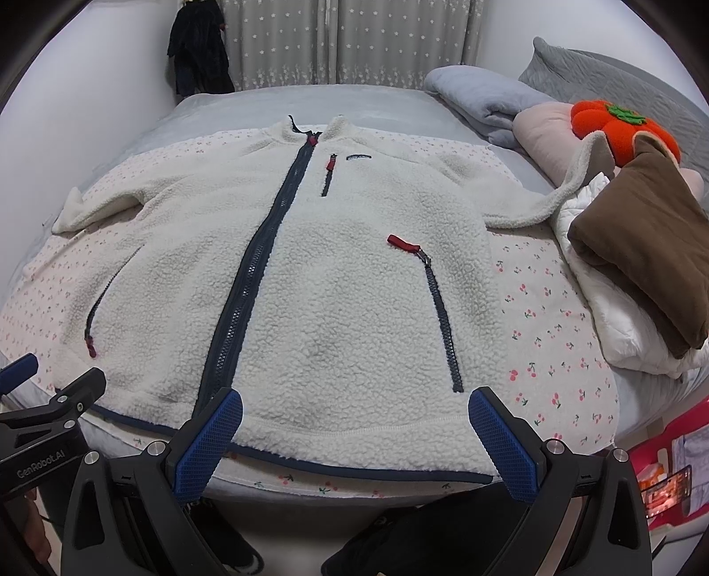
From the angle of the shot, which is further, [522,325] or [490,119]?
[490,119]

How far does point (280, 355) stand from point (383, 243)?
169 mm

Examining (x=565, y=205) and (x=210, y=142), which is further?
(x=210, y=142)

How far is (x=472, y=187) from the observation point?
421mm

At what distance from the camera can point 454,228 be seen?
0.952ft

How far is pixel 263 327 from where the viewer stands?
232mm

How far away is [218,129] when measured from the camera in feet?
2.241

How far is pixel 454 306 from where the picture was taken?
25.3 cm

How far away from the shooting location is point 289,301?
250mm

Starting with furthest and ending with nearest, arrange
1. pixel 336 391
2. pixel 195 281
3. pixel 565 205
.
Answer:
1. pixel 565 205
2. pixel 195 281
3. pixel 336 391

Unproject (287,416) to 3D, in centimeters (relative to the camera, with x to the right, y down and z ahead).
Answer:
(-4.9, 9.3, 17.9)

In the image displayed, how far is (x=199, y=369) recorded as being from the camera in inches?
7.97

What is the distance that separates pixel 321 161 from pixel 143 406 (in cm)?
44.7

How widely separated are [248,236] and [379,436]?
0.248 meters

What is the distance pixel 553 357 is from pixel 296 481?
28.8cm

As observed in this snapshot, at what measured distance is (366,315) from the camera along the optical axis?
0.809 ft

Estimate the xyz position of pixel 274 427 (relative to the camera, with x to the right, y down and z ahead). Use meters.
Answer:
(-0.058, 0.099, 0.172)
